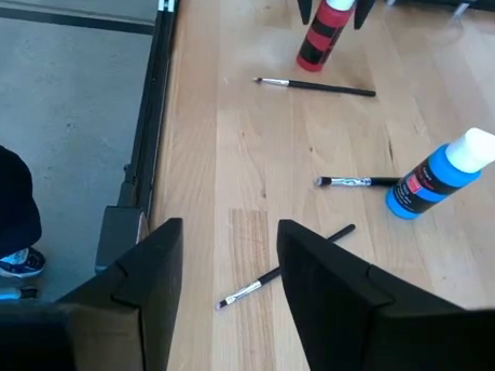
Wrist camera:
Seen from the wrist camera, should the robot steer its gripper left or right to approach the red paint bottle @ (333, 13)? right
Turn the image a quarter turn anticlockwise: which of the red paint bottle @ (333, 13) or the blue bottle @ (448, 170) is then nearer the left-hand edge? the red paint bottle
Measuring horizontal pixel position from the image's left edge, is the red paint bottle @ (333, 13) nearer to that edge than the blue bottle @ (448, 170)? yes
